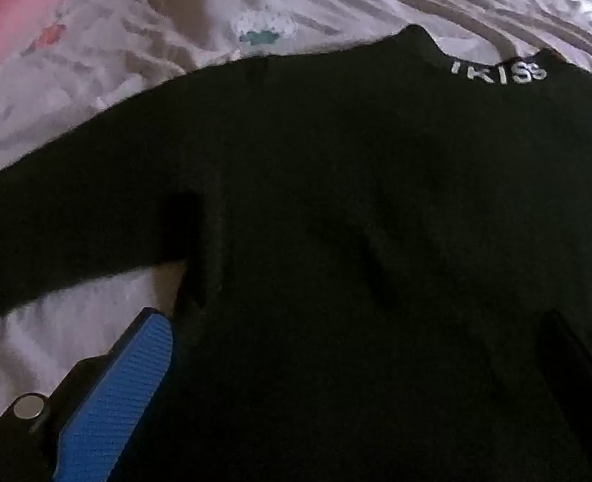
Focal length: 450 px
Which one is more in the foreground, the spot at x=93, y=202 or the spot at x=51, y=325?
spot at x=51, y=325
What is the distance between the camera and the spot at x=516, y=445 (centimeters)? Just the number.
16.4
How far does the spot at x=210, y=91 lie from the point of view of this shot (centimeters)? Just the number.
30.2
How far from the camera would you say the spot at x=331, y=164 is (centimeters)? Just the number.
26.0
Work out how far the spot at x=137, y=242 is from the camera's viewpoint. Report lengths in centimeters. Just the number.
24.1
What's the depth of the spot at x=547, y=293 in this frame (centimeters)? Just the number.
21.1
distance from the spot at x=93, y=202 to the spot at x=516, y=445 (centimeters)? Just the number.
26.0
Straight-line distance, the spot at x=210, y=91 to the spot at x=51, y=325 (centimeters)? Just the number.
18.9
